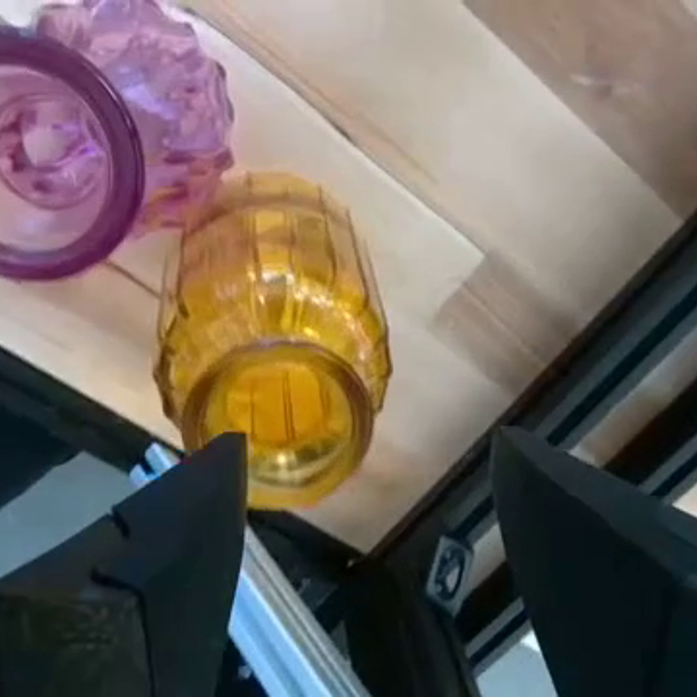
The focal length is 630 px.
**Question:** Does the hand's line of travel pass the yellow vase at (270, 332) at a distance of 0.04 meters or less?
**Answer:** Yes.

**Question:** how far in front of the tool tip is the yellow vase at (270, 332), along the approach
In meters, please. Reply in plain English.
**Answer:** The fingertips would draw level with the yellow vase at (270, 332) after a forward move of 0.017 meters.

